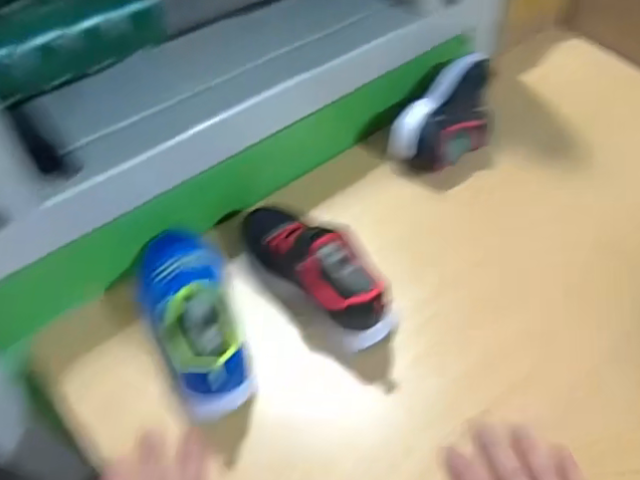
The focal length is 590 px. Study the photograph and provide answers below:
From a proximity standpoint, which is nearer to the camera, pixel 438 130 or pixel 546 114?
pixel 438 130

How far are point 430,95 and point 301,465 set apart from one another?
15.94 inches

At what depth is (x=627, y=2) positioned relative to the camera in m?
0.897

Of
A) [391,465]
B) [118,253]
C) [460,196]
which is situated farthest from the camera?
[460,196]

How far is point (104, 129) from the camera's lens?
1.835ft

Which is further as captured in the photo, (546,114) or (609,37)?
(609,37)

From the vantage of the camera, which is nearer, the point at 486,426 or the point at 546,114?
the point at 486,426

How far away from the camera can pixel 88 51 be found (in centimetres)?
49.8

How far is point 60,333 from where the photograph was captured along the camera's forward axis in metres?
0.585

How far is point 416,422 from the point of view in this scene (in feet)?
1.645

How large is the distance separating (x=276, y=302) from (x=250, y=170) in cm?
14.3

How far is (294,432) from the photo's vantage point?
50.9 centimetres

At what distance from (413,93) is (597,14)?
1.613ft

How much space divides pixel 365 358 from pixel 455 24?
41.3 cm

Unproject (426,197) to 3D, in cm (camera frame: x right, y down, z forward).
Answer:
(12.3, -4.9, 65.1)

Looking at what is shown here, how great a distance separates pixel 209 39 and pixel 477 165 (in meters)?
0.336

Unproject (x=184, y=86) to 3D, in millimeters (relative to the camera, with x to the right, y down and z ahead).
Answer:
(-132, -157, 618)

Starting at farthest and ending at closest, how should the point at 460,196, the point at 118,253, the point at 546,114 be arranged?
1. the point at 546,114
2. the point at 460,196
3. the point at 118,253

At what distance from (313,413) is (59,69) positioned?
341mm

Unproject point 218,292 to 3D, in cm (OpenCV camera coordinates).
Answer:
(-7.9, 4.2, 51.7)

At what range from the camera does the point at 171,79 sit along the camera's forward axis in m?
0.624

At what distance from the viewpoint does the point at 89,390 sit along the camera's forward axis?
53.2 cm

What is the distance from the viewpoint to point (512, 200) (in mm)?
644
